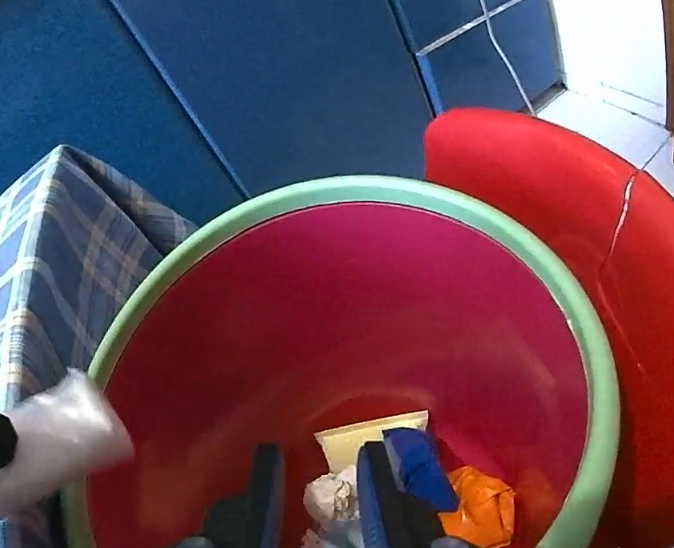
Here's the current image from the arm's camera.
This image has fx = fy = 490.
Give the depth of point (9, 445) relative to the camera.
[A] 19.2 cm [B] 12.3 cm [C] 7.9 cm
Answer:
[B] 12.3 cm
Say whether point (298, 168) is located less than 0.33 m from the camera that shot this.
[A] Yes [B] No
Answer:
[B] No
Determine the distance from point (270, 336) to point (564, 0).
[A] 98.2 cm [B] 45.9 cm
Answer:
[A] 98.2 cm
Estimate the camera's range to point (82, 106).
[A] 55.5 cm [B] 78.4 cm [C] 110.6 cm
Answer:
[A] 55.5 cm
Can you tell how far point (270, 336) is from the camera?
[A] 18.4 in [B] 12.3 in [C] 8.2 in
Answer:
[B] 12.3 in
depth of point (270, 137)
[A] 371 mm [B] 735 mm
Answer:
[B] 735 mm
